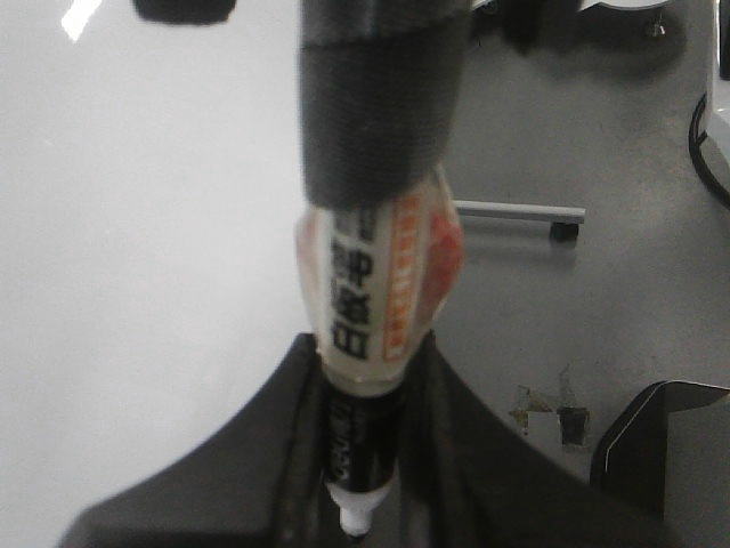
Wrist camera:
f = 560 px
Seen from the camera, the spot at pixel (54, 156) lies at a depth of 32.5 cm.
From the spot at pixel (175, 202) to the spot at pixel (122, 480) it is 16.4 cm.
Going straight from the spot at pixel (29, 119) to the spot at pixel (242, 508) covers 33.3 cm.
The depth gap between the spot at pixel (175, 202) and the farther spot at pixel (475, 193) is 92.6 cm.
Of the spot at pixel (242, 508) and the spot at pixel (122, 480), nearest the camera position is the spot at pixel (242, 508).
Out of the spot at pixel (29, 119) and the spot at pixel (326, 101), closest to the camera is the spot at pixel (326, 101).
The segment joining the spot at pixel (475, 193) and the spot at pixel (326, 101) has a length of 124.0 cm.
